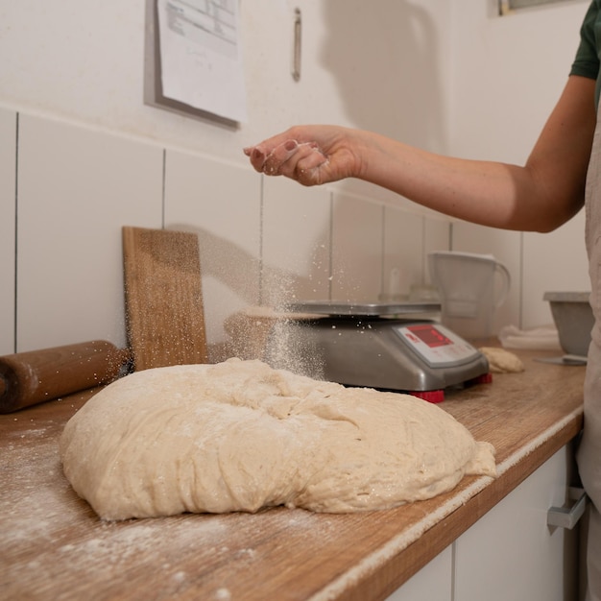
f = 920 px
the white plastic pitcher range from camera (m): 2.06
estimated depth of the kitchen scale (m): 1.34
pixel (316,335) depth (m): 1.37
